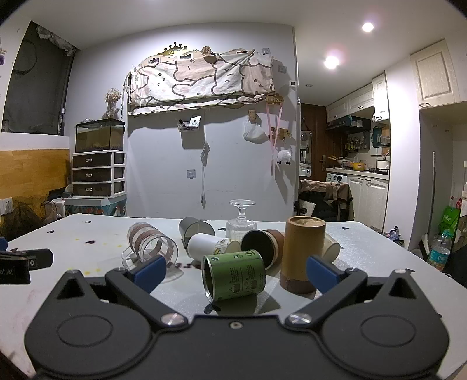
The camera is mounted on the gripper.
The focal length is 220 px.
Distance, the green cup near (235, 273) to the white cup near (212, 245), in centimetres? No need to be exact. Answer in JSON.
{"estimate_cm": 12}

